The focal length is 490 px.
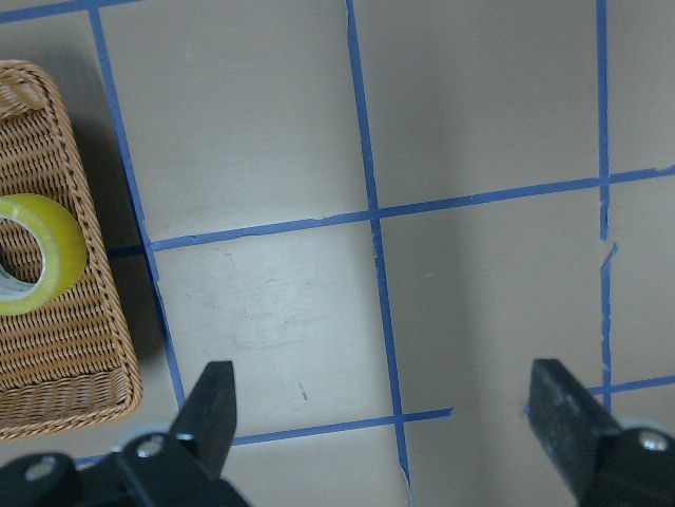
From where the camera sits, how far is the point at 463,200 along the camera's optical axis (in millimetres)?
508

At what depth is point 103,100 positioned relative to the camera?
18.86 inches

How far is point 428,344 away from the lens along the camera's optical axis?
0.542 metres

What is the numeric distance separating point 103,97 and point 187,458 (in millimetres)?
473

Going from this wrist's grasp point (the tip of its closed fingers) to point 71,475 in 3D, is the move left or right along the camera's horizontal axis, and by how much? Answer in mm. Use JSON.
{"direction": "left", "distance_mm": 64}

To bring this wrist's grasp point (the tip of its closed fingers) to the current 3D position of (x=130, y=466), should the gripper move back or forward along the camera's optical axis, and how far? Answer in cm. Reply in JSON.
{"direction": "back", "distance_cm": 6.6}

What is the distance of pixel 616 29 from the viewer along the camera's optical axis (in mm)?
475

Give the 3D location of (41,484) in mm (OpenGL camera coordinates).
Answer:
(-55, -42, -88)

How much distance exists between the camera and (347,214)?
1.671 feet

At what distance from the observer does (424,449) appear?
22.48 inches

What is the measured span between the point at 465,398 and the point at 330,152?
31.2 cm

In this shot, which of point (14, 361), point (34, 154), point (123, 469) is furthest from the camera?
point (14, 361)

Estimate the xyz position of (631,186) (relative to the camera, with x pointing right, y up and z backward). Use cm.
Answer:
(29.5, 6.8, -50.9)

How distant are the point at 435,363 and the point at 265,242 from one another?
9.02 inches

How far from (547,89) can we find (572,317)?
0.796 feet

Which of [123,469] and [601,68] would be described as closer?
[123,469]

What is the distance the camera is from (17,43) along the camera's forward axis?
0.466 metres

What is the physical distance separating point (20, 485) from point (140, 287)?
46.2 cm

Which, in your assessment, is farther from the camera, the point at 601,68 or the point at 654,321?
the point at 654,321

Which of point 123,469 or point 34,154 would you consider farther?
point 34,154

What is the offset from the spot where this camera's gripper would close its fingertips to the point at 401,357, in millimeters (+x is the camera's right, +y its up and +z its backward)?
(49, -78, -386)

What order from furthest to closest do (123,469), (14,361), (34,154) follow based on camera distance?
(14,361) > (34,154) > (123,469)

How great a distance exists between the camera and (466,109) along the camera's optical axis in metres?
0.488

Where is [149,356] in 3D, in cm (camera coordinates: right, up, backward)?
(-21.5, -11.4, -53.9)

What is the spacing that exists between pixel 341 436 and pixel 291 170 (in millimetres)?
305

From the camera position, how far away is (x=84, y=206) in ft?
1.433

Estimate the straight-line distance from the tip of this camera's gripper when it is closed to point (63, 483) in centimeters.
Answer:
9.3
